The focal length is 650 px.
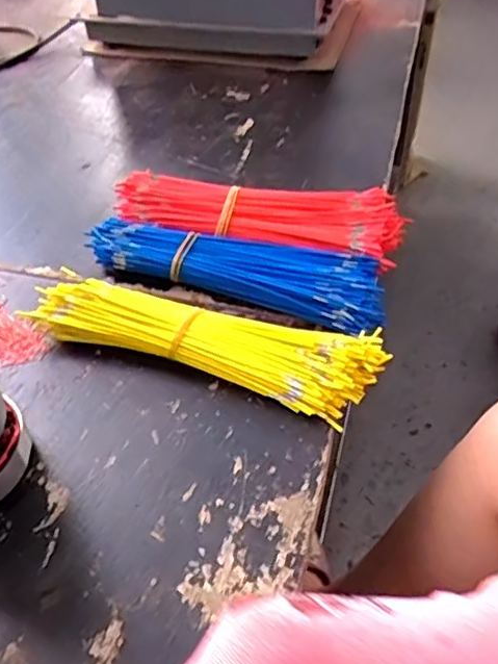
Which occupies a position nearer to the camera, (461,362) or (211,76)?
(211,76)

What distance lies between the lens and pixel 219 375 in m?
0.473

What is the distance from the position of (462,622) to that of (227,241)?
0.407 meters

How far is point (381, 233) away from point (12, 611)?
0.394 metres

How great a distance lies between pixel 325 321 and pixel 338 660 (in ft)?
1.191

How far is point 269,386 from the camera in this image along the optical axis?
45.6cm

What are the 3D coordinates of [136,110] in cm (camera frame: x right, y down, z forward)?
(-13.5, -26.5, 78.2)

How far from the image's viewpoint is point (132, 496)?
0.417 m

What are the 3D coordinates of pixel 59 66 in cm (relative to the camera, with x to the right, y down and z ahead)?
(-25.5, -35.8, 87.9)

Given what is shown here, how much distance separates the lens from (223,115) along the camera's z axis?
29.79 inches

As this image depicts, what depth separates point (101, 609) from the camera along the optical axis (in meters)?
0.367

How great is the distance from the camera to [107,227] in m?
0.568

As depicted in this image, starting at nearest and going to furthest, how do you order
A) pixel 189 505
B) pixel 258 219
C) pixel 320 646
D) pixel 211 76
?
pixel 320 646
pixel 189 505
pixel 258 219
pixel 211 76

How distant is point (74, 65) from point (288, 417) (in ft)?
2.140

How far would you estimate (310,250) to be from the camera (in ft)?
1.795

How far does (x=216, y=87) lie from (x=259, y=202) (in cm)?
30.2

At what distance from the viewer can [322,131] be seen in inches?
29.90

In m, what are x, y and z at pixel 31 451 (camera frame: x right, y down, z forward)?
(-0.148, 0.081, 0.439)

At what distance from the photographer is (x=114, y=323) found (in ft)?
1.610

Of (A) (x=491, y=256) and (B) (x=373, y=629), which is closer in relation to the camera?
(B) (x=373, y=629)

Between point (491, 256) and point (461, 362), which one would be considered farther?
point (491, 256)

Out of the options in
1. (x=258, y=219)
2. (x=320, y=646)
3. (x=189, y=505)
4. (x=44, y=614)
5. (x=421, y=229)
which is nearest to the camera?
(x=320, y=646)

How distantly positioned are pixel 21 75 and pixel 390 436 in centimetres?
78.5
